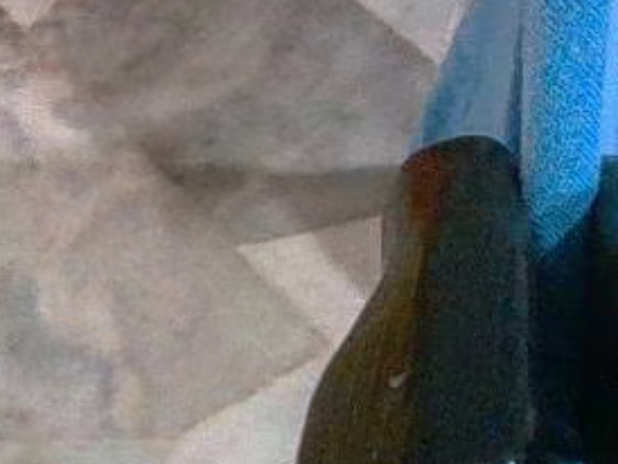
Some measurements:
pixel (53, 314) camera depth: 92.8 centimeters
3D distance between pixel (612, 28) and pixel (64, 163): 97.0 centimeters
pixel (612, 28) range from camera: 7.2 centimeters
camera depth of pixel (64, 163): 100.1 centimeters
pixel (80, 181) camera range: 98.7 centimeters
